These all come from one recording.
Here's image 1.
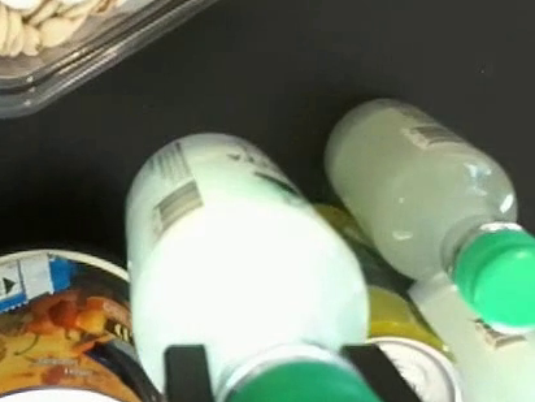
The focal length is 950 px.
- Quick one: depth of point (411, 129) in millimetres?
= 368
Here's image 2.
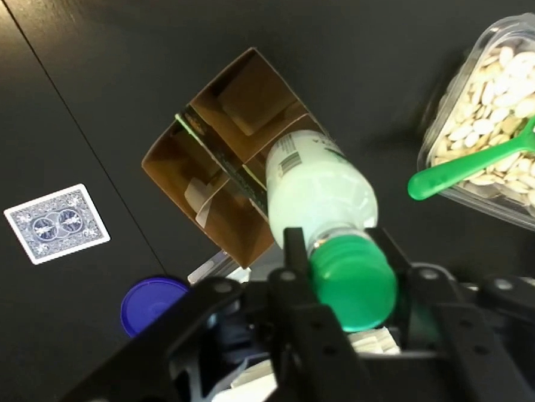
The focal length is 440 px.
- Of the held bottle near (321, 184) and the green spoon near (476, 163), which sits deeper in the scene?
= green spoon
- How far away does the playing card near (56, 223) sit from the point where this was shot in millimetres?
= 447
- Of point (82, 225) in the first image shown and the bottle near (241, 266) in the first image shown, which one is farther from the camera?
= point (82, 225) in the first image shown
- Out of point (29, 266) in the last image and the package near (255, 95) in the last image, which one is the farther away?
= point (29, 266) in the last image
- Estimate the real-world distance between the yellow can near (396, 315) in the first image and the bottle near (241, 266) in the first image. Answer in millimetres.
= 141
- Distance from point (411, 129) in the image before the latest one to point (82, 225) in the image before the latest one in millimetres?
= 152
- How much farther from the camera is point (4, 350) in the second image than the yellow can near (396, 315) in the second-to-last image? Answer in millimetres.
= 186
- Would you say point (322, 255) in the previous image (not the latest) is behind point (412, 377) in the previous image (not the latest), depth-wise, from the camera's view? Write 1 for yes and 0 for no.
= 0
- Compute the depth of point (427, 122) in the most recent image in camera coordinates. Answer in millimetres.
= 409
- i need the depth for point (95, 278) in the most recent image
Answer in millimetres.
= 469
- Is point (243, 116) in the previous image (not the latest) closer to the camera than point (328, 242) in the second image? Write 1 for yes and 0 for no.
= 0
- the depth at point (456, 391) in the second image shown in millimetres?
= 84
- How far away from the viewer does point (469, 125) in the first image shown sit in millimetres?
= 437
